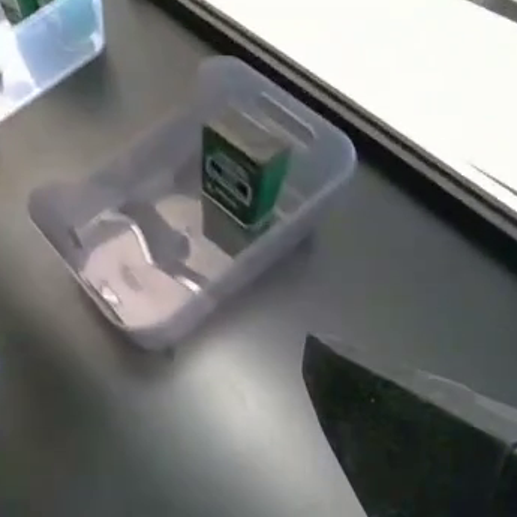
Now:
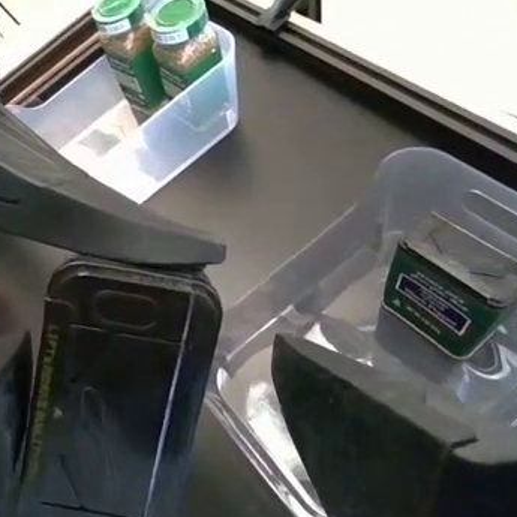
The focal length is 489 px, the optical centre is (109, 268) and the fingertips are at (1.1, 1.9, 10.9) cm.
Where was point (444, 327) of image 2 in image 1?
[237, 200]
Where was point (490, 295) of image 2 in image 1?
[256, 159]
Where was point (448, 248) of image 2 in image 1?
[233, 126]
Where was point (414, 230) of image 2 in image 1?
[213, 114]
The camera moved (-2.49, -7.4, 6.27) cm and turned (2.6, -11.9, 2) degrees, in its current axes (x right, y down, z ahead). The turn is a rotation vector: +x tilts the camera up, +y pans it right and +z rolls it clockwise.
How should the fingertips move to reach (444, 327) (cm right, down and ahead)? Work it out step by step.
Match in image 1: (237, 200)
Lens distortion: small
Corrected for the turn = (237, 200) rotated by (-2.6, 11.9, -2) degrees = (350, 211)
Disparity in y = 211 − 327 = -116 px
Pixels from centre = 211 − 268 = -57 px
Depth = (focal length × move down − pixels from centre × move ahead) ÷ disparity = (489 × (-7.4) − (-57) × 6.27) ÷ (-116) = (-3618.6 − (-357.39)) ÷ (-116) = -3261.21 ÷ (-116) = 28.1 cm
Right of the camera ≈ 19.5 cm
Down from the camera ≈ 3.4 cm
Offset = (right, down, depth) − fingertips = (19.5, 3.4, 28.1) − (1.1, 1.9, 10.9) = (18.4, 1.5, 17.2) cm
Between the fingers? no
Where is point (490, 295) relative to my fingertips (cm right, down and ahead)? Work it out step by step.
Match in image 1: (256, 159)
Lens distortion: small
Corrected for the turn = (256, 159) rotated by (-2.6, 11.9, -2) degrees = (370, 166)
Disparity in y = 166 − 295 = -129 px
Pixels from centre = 166 − 268 = -102 px
Depth = (focal length × move down − pixels from centre × move ahead) ÷ disparity = (489 × (-7.4) − (-102) × 6.27) ÷ (-129) = (-3618.6 − (-639.54)) ÷ (-129) = -2979.06 ÷ (-129) = 23.1 cm
Right of the camera ≈ 18.3 cm
Down from the camera ≈ 1.3 cm
Offset = (right, down, depth) − fingertips = (18.3, 1.3, 23.1) − (1.1, 1.9, 10.9) = (17.2, -0.6, 12.2) cm
Between the fingers? no
